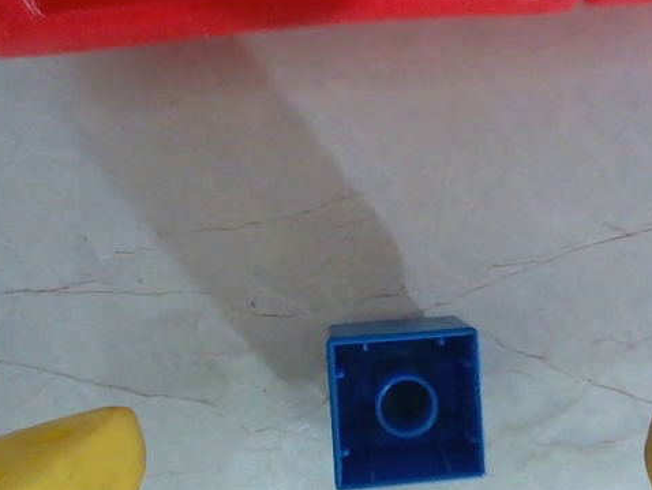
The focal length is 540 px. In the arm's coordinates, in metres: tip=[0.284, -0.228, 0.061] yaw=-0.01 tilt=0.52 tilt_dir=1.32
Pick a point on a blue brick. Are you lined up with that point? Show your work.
Blue brick: pixel (405, 403)
Spot straight below the gripper: (379, 404)
Offset right in the picture ≈ 0.006 m
Offset up in the picture ≈ 0.000 m
Picture right, in the arm's axes = (cos(yaw), sin(yaw)) = (cos(-0.01), sin(-0.01)) = (1.000, -0.010)
Picture up, in the arm's axes = (-sin(yaw), cos(yaw)) = (0.010, 1.000)
Move = offset right × picture right + offset up × picture up = 0.006 × (1.000, -0.010) + 0.000 × (0.010, 1.000) = (0.006, 0.000) m
New position = tip + move = (0.284, -0.228) + (0.006, 0.000) = (0.290, -0.228) m
Length of the move = √(0.006² + 0.000²) = 0.006 m
Lined up (within 0.02 m)? 0.006 < 0.02, so yes
